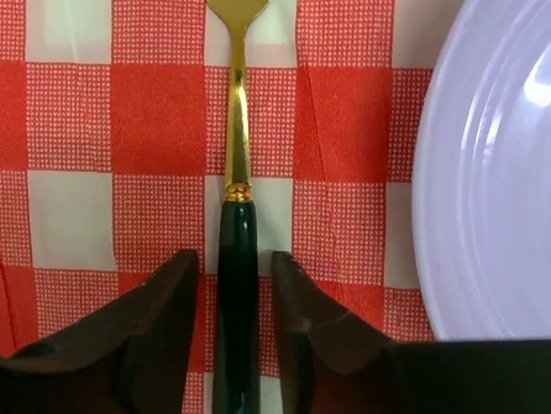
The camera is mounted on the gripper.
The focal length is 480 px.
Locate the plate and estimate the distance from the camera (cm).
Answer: (541, 152), 13.7cm
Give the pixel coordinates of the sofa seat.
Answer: not visible
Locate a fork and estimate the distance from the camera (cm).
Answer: (235, 90), 14.1cm
